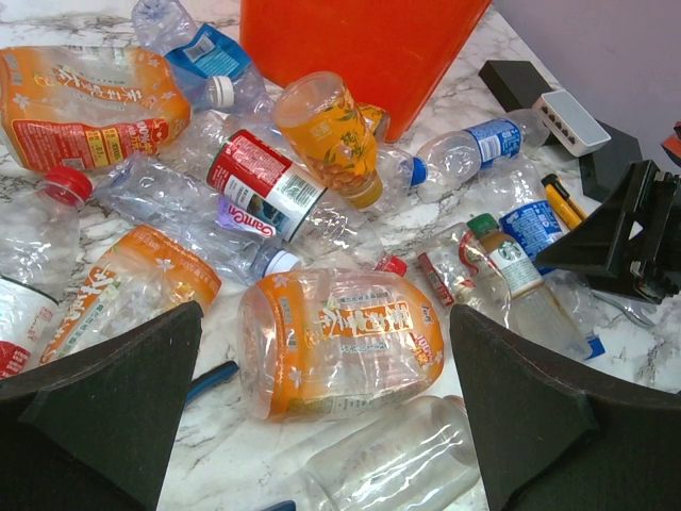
Operator: Using depth, how far is the point at [517, 181] from the point at [68, 78]?
a) 1236 millimeters b) 514 millimeters c) 797 millimeters
Robot: b) 514 millimeters
Operator: What depth would a depth sensor at the camera report for the point at [103, 439]?
a) 89 millimeters b) 49 millimeters
Robot: a) 89 millimeters
Operator: From the camera, how far is the point at [460, 183]?
a) 329 millimeters b) 499 millimeters c) 755 millimeters
Robot: b) 499 millimeters
Operator: For this image, determine the depth of the point at [503, 437].
a) 101 millimeters b) 63 millimeters
Robot: a) 101 millimeters
Operator: Of the point at [68, 78] and the point at [585, 332], which is a longer way from the camera?
a) the point at [68, 78] b) the point at [585, 332]
Robot: b) the point at [585, 332]
Operator: Depth-wise, the point at [517, 181] or the point at [334, 155]: which comes first?
a) the point at [334, 155] b) the point at [517, 181]
Robot: a) the point at [334, 155]
